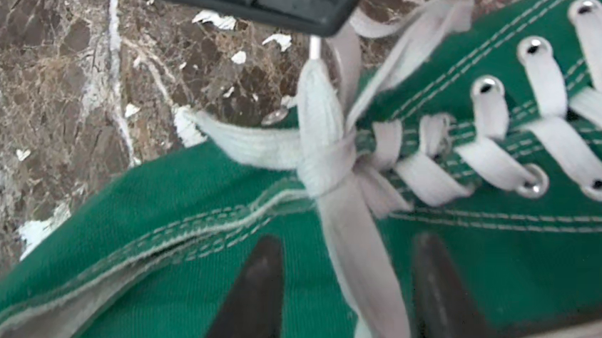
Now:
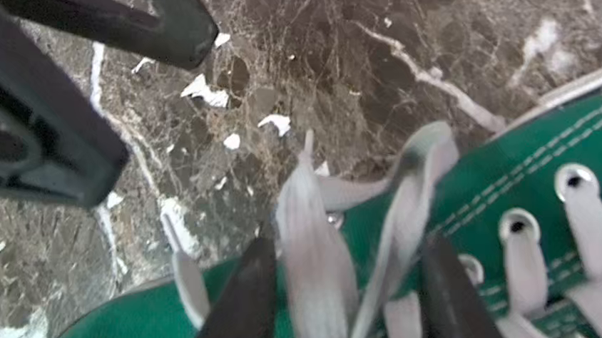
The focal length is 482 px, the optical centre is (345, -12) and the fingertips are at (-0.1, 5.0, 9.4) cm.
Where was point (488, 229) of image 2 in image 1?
[461, 92]
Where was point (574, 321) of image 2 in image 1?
[530, 145]
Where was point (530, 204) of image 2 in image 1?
[496, 70]
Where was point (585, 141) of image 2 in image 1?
[542, 18]
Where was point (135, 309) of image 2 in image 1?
[160, 164]
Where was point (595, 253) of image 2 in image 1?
[549, 98]
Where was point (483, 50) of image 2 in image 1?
out of view
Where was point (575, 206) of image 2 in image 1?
[533, 67]
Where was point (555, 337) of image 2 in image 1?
[514, 157]
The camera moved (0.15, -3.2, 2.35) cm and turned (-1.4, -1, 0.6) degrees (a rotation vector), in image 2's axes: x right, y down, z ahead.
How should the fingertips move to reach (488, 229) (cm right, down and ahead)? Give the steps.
Match in image 1: (461, 92)
Lens distortion: small
Without the rotation = (461, 92) rotated by (1.4, 1, -0.6) degrees = (470, 79)
Parallax in y = 79 - 229 = -150 px
Pixels from centre = 79 - (-12) = 91 px
Depth = (focal length * move down - pixels from centre * move ahead) / parallax = (482 * (-3.2) - 91 * 2.35) / (-150) = (-1542.4 - 213.85) / (-150) = -1756.25 / (-150) = 11.7 cm
Right of the camera ~ 3.5 cm
Down from the camera ~ 5.5 cm
From the fingertips = (right, down, depth) - fingertips = (3.5, 5.5, 11.7) - (-0.1, 5.0, 9.4) = (3.6, 0.5, 2.3) cm
If I closed now, would that point be between the fingertips? no
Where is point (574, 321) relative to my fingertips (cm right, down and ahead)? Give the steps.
Match in image 1: (530, 145)
Lens distortion: small
Without the rotation = (530, 145) rotated by (1.4, 1, -0.6) degrees = (540, 131)
Parallax in y = 131 - 321 = -190 px
Pixels from centre = 131 - (-12) = 143 px
Depth = (focal length * move down - pixels from centre * move ahead) / parallax = (482 * (-3.2) - 143 * 2.35) / (-190) = (-1542.4 - 336.05) / (-190) = -1878.45 / (-190) = 9.9 cm
Right of the camera ~ 4.7 cm
Down from the camera ~ 6.4 cm
From the fingertips = (right, down, depth) - fingertips = (4.7, 6.4, 9.9) - (-0.1, 5.0, 9.4) = (4.8, 1.4, 0.5) cm
If I closed now, would that point be between the fingertips? maybe
